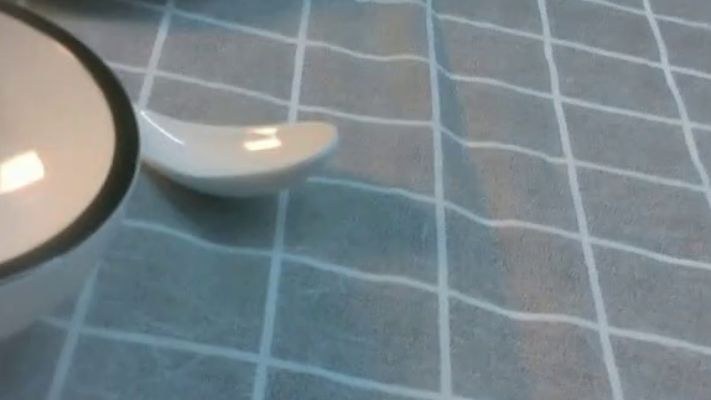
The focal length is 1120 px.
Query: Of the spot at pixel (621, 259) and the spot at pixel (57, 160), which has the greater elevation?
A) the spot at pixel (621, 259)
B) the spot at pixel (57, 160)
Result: B) the spot at pixel (57, 160)
